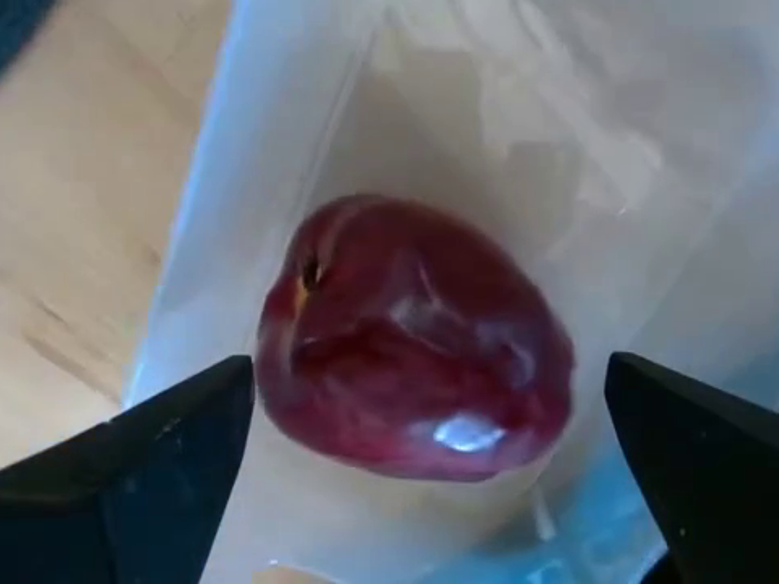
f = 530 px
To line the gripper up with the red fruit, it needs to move 0.3 centimeters to the left.
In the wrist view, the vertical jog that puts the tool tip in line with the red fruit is 0.4 centimeters up.
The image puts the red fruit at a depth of 11.0 centimeters.
